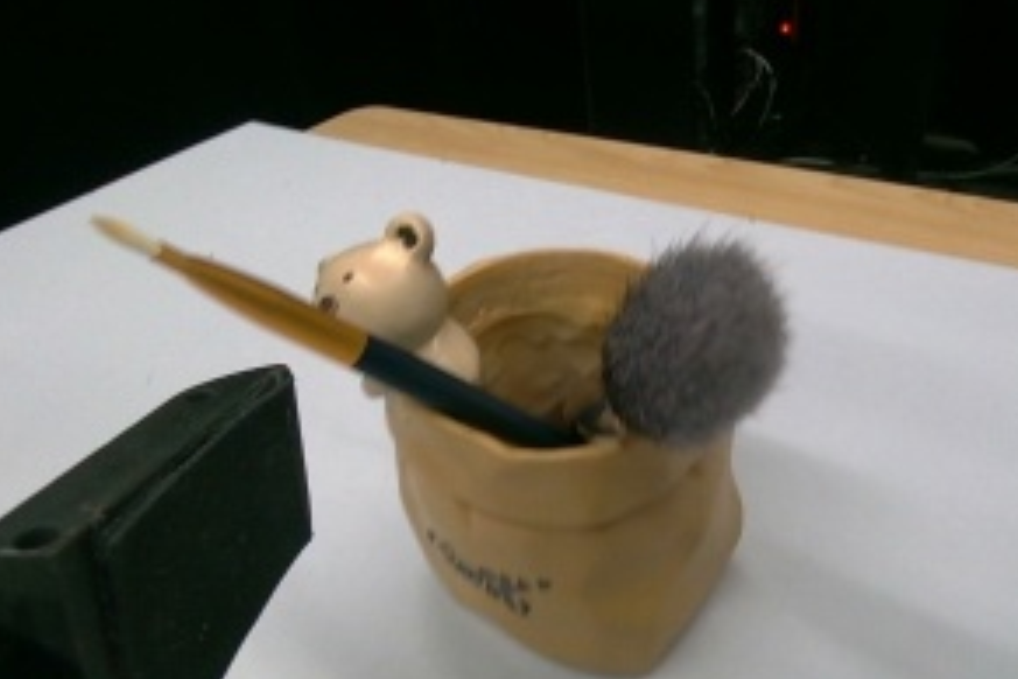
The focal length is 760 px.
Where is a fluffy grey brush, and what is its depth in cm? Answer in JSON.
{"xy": [697, 330], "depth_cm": 8.6}
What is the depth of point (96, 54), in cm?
100.2
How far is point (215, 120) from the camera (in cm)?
116.9
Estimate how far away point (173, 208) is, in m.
0.44
